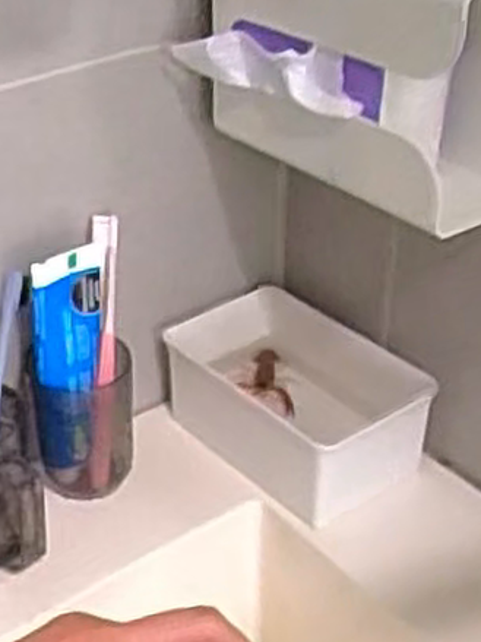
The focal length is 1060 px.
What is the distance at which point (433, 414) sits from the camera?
0.755m

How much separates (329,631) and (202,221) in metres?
0.289

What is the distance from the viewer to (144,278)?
0.741 metres

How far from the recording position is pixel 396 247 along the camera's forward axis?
73.9 centimetres

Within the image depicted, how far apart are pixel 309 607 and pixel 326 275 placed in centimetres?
24.1

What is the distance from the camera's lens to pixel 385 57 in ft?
1.871

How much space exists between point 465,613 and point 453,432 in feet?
0.456

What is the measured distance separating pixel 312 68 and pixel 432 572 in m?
0.319

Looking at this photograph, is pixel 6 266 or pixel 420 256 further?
pixel 420 256

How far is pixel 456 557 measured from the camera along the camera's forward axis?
2.261ft

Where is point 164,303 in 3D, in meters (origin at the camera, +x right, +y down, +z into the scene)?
(-0.055, -0.013, 0.762)

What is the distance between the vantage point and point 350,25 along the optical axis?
575 mm

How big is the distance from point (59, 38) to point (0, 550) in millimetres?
318

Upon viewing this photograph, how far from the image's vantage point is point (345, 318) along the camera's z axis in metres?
0.800

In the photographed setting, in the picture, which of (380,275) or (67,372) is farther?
(380,275)

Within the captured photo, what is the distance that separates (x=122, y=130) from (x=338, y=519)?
0.955 ft

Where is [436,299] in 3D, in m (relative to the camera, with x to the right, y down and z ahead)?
(0.131, -0.015, 0.731)

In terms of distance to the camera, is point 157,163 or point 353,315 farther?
point 353,315

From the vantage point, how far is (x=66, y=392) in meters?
0.665

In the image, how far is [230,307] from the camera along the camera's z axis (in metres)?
0.805

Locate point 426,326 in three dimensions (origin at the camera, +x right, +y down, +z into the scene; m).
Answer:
(0.126, 0.004, 0.744)
